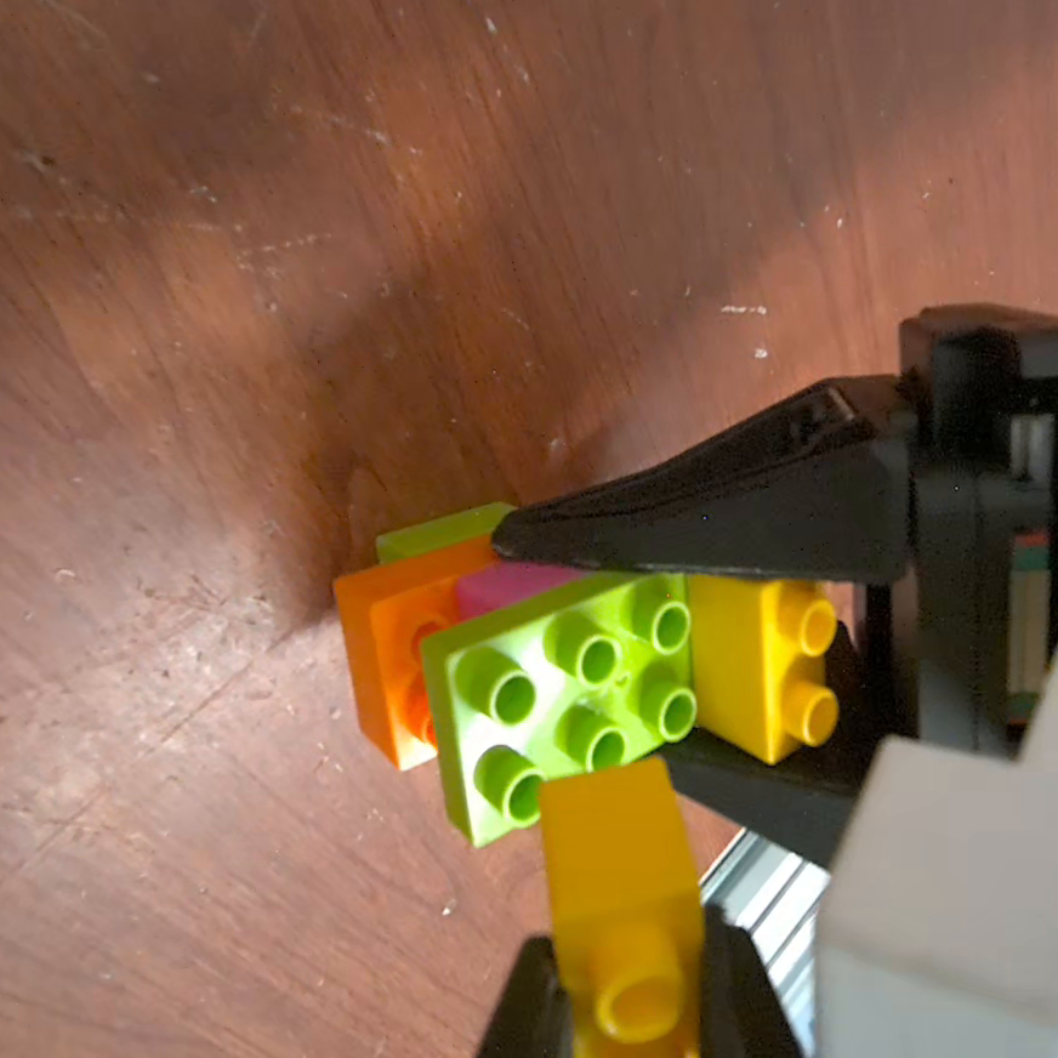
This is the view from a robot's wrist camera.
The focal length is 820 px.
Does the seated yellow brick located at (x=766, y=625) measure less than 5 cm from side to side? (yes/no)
yes
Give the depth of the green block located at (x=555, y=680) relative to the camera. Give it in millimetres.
145 mm
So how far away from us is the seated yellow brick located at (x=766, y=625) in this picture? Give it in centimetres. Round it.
15 cm
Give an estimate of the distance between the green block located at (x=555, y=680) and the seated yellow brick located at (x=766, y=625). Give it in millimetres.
39 mm
